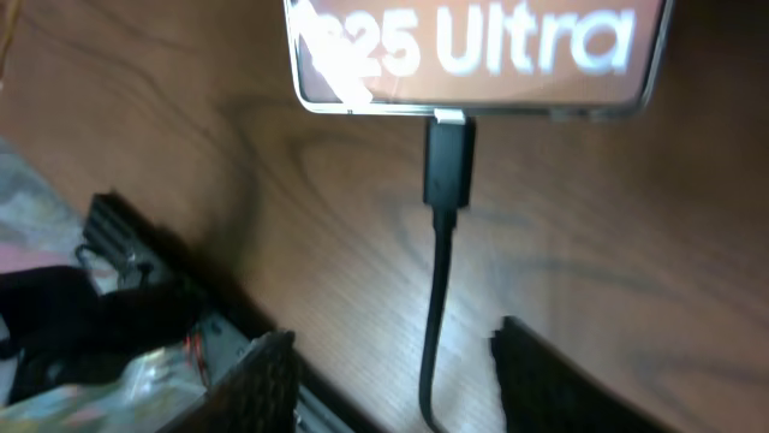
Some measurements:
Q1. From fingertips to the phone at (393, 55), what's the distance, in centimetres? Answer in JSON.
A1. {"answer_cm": 7.0}

